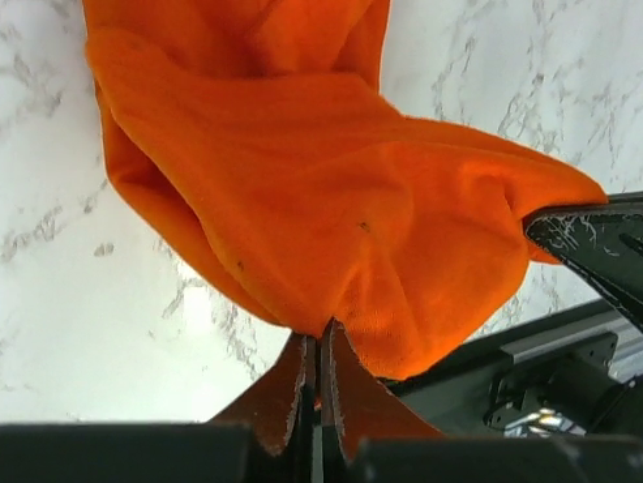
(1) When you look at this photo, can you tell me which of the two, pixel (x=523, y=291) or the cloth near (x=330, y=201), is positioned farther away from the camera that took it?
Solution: The farther one is pixel (x=523, y=291).
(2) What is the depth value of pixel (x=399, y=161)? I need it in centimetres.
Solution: It's about 20 centimetres away.
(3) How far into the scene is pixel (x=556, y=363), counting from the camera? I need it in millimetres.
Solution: 536 millimetres.
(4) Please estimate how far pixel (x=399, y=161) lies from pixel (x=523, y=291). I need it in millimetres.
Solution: The distance is about 339 millimetres.
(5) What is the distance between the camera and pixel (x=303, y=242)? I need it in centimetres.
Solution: Estimated at 16 centimetres.
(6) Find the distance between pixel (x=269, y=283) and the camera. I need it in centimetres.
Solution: 14 centimetres from the camera.
